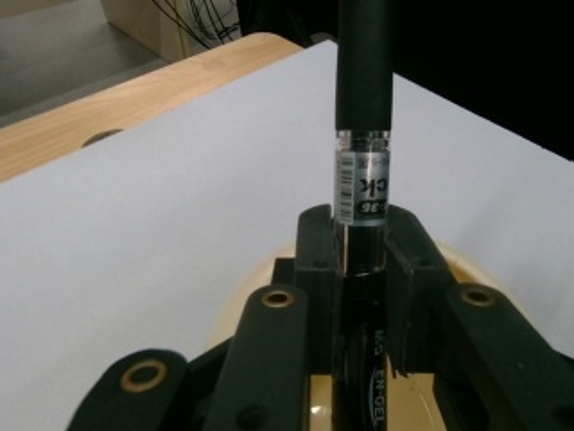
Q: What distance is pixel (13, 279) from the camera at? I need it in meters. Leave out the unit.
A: 0.231
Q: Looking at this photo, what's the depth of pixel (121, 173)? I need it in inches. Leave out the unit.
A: 11.4
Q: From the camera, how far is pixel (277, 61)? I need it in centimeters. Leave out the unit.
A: 39.6
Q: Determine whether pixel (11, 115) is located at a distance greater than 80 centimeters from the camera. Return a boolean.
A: True
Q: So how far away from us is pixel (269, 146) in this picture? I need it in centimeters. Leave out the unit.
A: 31.0
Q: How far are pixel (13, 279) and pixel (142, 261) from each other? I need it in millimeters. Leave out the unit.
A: 70
